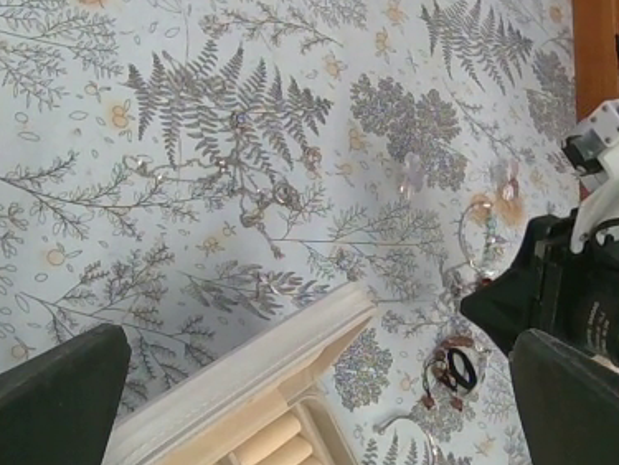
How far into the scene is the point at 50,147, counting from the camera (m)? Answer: 0.370 metres from the camera.
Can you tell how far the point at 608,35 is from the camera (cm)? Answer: 66.6 centimetres.
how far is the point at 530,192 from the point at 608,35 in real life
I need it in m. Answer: It's about 0.203 metres.
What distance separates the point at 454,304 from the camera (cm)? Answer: Estimated at 52.2 centimetres.
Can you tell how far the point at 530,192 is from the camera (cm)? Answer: The point at 530,192 sits about 60.8 centimetres away.
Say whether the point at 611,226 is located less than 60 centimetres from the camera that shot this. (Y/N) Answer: Y.
